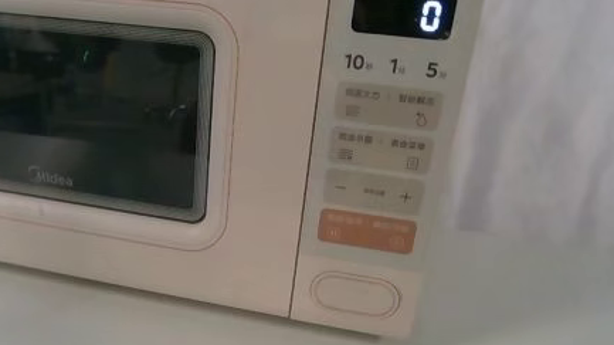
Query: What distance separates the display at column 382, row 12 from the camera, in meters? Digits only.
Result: 0.301
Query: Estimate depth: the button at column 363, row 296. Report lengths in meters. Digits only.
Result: 0.365
